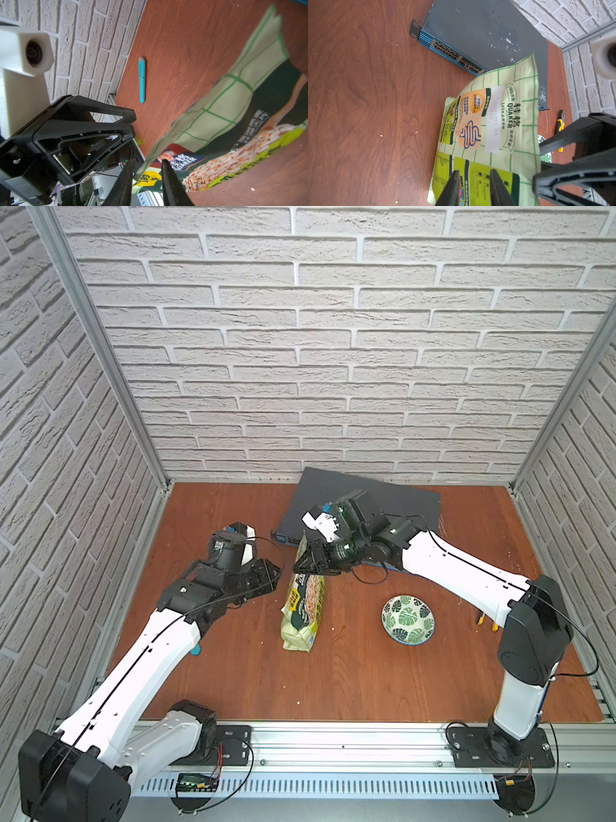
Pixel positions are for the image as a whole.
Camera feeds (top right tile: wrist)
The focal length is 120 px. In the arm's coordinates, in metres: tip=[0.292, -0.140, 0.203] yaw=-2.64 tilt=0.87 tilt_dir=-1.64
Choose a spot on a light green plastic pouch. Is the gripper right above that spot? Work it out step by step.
Light green plastic pouch: pixel (502, 124)
Where the gripper would land: (425, 150)
Error right in the picture ≈ 0.041 m
Error up in the picture ≈ 0.037 m
Picture right, in the arm's axes = (cos(yaw), sin(yaw)) = (cos(-2.64), sin(-2.64)) = (-0.877, -0.481)
Picture up, in the arm's axes = (-sin(yaw), cos(yaw)) = (0.481, -0.877)
Move = error right × picture right + error up × picture up = 0.041 × (-0.877, -0.481) + 0.037 × (0.481, -0.877) = (-0.018, -0.052) m
Goal = tip + move = (0.292, -0.140) + (-0.018, -0.052) = (0.274, -0.192) m
Length of the move = √((-0.018)² + (-0.052)²) = 0.055 m
Lined up (within 0.02 m)? 0.055 ≥ 0.02, so no
